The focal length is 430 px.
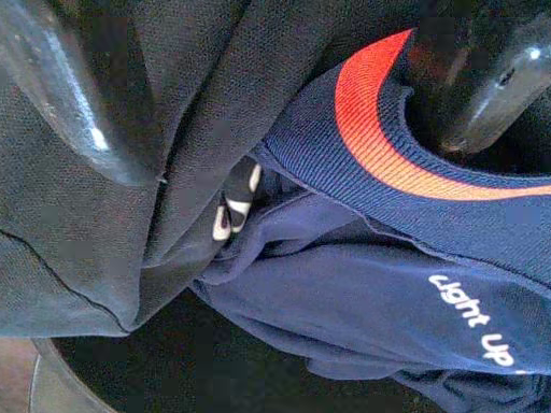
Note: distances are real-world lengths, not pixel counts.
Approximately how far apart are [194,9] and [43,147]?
0.057 meters

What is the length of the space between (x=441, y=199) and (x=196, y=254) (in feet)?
0.376

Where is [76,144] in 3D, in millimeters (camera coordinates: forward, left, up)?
(75, 35, 11)

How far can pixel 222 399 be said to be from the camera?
0.914 ft

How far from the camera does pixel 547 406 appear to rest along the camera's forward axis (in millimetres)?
216

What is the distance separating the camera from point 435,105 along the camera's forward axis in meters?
0.082

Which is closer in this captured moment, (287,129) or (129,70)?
(129,70)

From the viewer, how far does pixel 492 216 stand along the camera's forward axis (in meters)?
0.107

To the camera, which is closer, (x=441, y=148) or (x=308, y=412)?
(x=441, y=148)

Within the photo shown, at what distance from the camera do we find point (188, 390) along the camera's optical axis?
0.269 m

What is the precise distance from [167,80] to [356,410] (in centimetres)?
26.7

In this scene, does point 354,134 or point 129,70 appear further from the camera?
point 354,134

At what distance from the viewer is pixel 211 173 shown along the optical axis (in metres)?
0.129

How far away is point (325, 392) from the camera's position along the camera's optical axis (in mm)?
301

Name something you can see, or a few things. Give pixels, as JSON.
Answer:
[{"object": "navy shirt", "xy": [437, 272]}]

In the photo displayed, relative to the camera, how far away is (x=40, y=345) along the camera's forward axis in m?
0.199

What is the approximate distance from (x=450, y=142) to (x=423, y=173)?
0.034 feet

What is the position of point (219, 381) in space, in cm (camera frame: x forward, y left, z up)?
(28.4, 3.8, -11.8)
